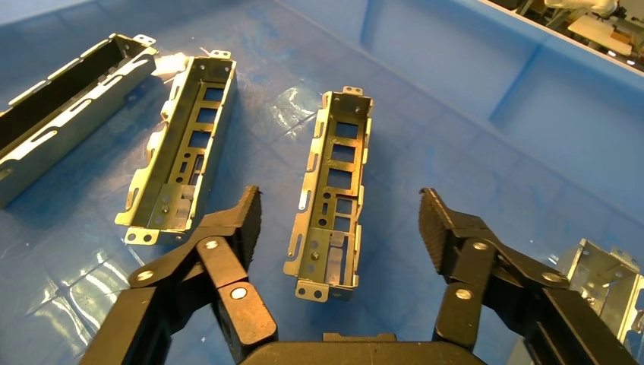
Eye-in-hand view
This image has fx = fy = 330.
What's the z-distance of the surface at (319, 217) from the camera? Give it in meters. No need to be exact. approximately 0.21 m
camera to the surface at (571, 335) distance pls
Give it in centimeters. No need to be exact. approximately 8 cm
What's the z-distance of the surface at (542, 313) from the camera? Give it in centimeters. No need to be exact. approximately 9 cm
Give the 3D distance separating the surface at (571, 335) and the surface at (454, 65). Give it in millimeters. approximately 242 mm
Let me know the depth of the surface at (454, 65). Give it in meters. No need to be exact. approximately 0.27 m
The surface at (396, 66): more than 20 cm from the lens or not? yes
